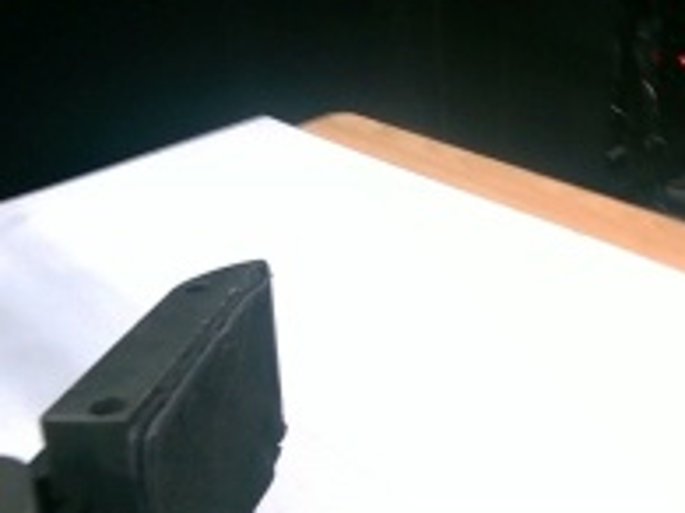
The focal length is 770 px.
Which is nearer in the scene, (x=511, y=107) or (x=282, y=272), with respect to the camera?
(x=282, y=272)

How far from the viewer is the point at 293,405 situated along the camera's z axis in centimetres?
41.8

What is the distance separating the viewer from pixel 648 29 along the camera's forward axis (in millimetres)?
1901

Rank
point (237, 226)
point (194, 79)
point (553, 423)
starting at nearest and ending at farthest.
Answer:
point (553, 423) → point (237, 226) → point (194, 79)

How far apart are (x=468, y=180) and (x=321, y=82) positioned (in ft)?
3.091

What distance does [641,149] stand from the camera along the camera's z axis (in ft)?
6.301

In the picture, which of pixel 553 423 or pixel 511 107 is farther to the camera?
pixel 511 107

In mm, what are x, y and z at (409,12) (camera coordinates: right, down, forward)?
(143, -513, 1603)

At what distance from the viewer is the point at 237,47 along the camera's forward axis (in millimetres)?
1412

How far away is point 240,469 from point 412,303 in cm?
40.8

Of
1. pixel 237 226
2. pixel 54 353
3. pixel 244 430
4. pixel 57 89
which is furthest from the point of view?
pixel 57 89

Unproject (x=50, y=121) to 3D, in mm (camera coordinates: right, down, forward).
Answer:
(-426, -202, 1235)

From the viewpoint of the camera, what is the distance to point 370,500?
355 millimetres

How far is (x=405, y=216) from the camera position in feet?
1.949

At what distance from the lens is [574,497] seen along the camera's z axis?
13.37 inches

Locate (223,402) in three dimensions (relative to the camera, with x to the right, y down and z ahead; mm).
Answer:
(-12, 15, 83)

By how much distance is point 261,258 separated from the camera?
559 millimetres

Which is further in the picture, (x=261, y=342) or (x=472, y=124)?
(x=472, y=124)

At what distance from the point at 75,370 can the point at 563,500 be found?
0.282 metres

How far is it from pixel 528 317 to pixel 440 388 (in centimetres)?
8.4

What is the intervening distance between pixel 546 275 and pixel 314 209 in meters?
0.202

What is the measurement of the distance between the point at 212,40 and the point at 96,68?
0.691 feet

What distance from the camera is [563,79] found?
1.718 meters
